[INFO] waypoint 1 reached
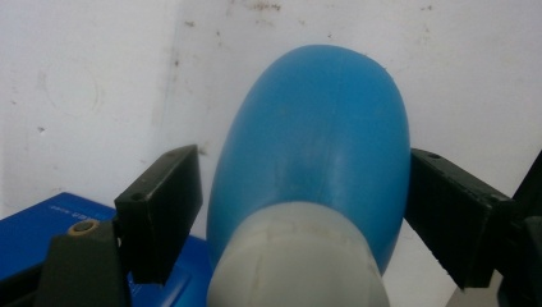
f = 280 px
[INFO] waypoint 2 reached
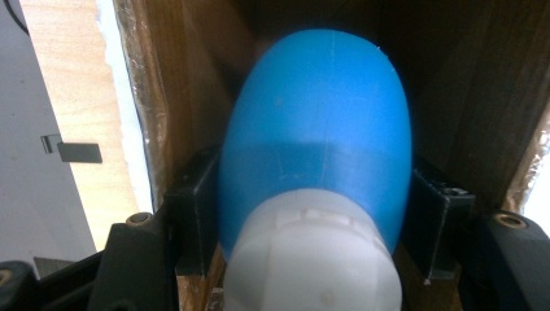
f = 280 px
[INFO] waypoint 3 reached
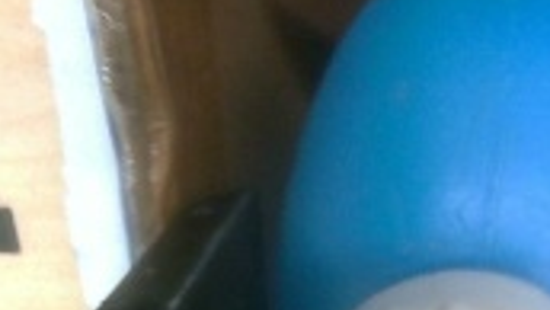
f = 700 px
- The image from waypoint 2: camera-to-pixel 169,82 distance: 3.0 inches
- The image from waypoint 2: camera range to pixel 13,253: 51.4 inches
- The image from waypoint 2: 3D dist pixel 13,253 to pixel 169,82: 69.9 inches
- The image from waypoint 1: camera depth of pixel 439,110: 8.3 inches
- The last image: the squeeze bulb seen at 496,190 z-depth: 2.7 inches
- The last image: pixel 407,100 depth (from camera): 3.0 inches
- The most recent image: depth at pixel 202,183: 3.5 inches
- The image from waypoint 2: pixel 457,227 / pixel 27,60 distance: 51.0 inches
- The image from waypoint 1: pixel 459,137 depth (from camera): 8.5 inches
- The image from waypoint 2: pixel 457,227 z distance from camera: 2.7 inches
